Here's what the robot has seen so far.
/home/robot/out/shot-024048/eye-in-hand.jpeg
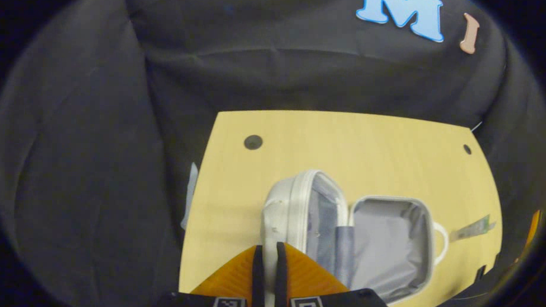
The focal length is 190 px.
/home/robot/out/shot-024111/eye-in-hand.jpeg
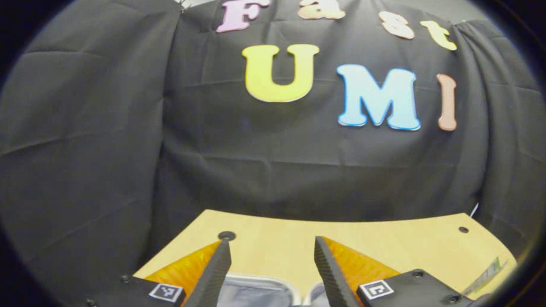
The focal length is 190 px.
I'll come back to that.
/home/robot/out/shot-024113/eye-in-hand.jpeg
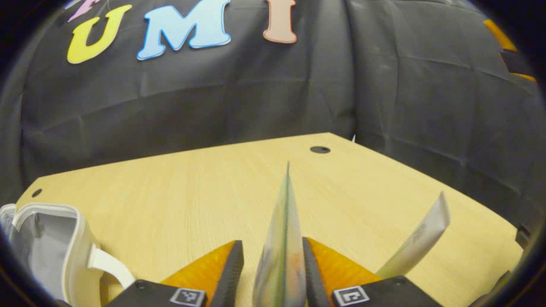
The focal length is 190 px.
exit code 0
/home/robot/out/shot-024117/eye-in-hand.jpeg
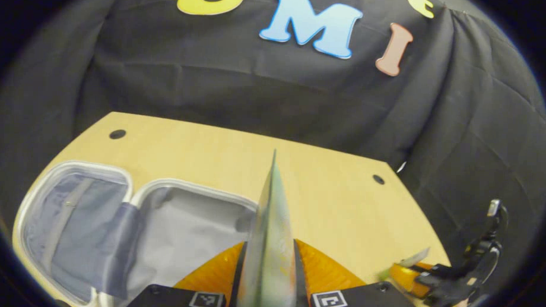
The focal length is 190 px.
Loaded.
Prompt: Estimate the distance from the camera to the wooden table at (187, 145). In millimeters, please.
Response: 497

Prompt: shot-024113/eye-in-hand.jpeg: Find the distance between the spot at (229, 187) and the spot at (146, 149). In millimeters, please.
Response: 561

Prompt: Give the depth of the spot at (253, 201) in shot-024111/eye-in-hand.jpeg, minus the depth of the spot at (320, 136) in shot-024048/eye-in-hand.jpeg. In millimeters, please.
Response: 313

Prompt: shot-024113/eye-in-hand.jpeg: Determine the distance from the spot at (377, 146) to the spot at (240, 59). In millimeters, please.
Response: 764

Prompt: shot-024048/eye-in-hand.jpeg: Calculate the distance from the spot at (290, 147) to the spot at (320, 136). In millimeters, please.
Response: 112

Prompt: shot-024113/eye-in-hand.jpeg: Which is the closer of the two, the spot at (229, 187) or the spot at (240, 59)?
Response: spot at (229, 187)

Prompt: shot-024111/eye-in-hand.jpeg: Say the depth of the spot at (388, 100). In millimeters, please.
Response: 765

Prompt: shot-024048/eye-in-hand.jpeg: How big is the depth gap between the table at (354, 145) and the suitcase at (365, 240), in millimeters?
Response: 199

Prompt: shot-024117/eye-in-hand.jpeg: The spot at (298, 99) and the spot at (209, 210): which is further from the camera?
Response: spot at (298, 99)

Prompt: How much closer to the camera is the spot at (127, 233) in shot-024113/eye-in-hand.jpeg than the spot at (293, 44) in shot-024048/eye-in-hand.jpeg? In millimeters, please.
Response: 445

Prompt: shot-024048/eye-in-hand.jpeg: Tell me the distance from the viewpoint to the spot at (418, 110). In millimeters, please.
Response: 776

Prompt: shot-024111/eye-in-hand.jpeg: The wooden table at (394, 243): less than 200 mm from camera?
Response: No

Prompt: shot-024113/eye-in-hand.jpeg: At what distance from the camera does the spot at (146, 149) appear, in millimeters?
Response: 666

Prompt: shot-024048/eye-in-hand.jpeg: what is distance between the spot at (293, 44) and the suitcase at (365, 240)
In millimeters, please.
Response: 813

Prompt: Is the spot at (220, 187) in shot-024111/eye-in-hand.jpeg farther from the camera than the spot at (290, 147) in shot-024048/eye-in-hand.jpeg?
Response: Yes

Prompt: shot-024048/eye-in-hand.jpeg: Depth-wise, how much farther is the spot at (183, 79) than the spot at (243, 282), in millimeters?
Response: 735

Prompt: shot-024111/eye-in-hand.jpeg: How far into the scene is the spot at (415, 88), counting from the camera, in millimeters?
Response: 718

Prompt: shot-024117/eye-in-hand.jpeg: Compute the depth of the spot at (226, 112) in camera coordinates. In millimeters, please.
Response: 842

